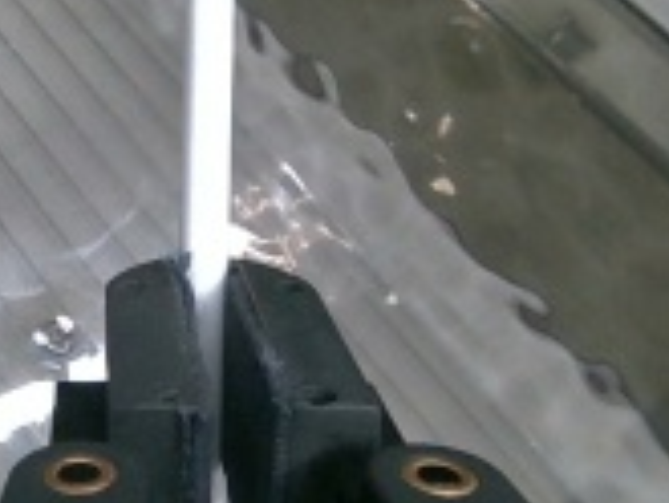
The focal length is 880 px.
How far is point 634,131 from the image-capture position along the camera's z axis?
0.162m

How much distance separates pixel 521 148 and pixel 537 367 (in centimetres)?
5.1

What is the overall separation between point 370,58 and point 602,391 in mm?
81

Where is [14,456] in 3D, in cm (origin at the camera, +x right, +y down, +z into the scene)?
(-6.5, 4.2, 17.1)

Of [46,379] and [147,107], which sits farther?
[147,107]

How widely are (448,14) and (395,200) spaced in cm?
4.7

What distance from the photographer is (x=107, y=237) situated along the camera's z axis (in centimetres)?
20.2

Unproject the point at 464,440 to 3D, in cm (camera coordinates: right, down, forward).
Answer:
(2.8, 4.2, 20.6)

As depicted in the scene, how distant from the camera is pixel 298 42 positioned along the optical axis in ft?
0.664

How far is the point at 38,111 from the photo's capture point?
0.212 metres

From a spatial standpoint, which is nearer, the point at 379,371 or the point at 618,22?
the point at 618,22

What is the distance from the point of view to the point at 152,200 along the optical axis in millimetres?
211

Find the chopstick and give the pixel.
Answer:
[208, 38]

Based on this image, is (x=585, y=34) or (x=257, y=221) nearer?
(x=585, y=34)

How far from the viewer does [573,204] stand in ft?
0.568

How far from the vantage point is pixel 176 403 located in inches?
3.07

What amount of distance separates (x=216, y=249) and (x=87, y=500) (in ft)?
0.174

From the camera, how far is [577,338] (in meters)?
0.187
